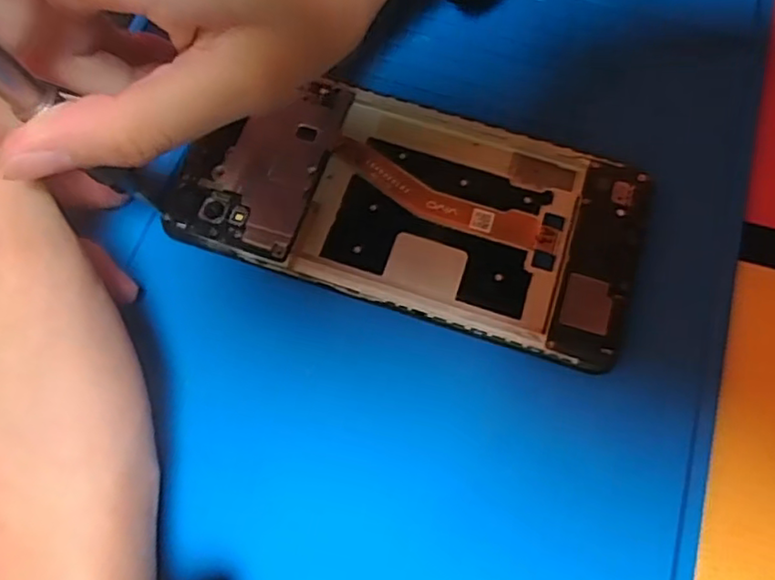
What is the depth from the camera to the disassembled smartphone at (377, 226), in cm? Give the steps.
Edges: (192, 146), (632, 287)
Actual size across the line of sight ≈ 15.2 cm
Size in pixels = √((632 - 192)² + (287 - 146)²) = 462 px
Focal length ≈ 620 px
Distance from the camera = focal length × actual size / size in pixels = 620 × 15.2 / 462 = 20.4 cm
